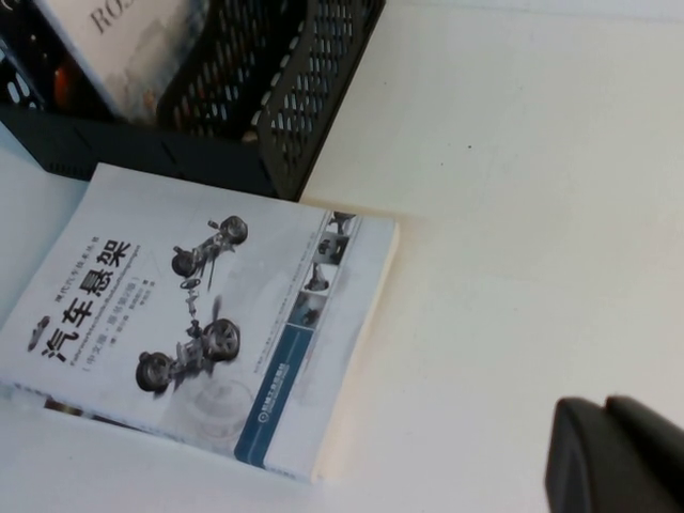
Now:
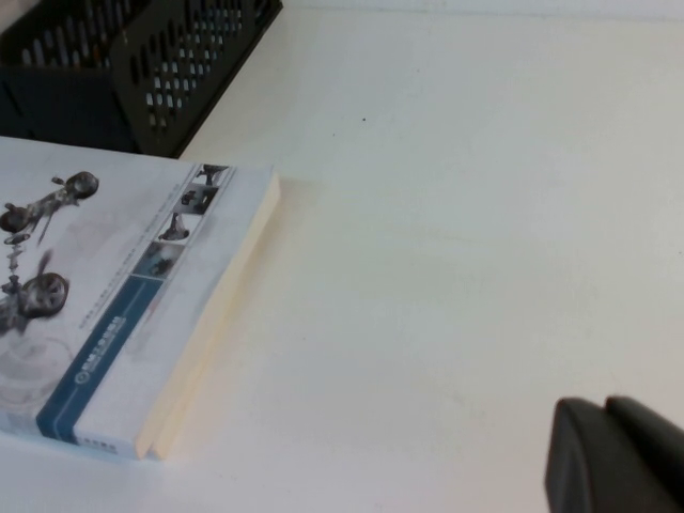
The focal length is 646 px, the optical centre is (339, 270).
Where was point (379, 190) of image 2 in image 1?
[485, 228]
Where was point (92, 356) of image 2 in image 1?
[268, 399]
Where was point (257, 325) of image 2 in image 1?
[386, 361]
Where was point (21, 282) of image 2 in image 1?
[201, 327]
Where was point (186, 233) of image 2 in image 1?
[326, 284]
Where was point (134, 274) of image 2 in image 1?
[289, 323]
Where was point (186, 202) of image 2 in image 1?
[323, 251]
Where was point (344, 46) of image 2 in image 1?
[447, 56]
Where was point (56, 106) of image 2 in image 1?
[208, 162]
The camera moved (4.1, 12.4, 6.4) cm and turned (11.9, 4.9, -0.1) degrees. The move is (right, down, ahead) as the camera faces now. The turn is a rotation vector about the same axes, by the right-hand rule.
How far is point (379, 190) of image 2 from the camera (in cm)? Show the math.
Match in image 1: (485, 228)
Lens distortion: small
Corrected for the turn = (485, 228) rotated by (-11.9, -4.9, 0.1) degrees = (429, 363)
Parallax in y = 363 - 190 = 173 px
Pixels from centre = 363 - 270 = 93 px
Depth = (focal length · move down - pixels from centre · move ahead) / parallax = (646 · 12.4 - 93 · 6.4) / 173 = (8010.4 - 595.2) / 173 = 7415.2 / 173 = 42.9 cm
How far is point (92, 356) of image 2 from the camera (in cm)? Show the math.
Match in image 1: (268, 399)
Lens distortion: small
Corrected for the turn = (268, 399) rotated by (-11.9, -4.9, 0.1) degrees = (204, 550)
Parallax in y = 550 - 356 = 194 px
Pixels from centre = 550 - 270 = 280 px
Depth = (focal length · move down - pixels from centre · move ahead) / parallax = (646 · 12.4 - 280 · 6.4) / 194 = (8010.4 - 1792) / 194 = 6218.4 / 194 = 32.1 cm
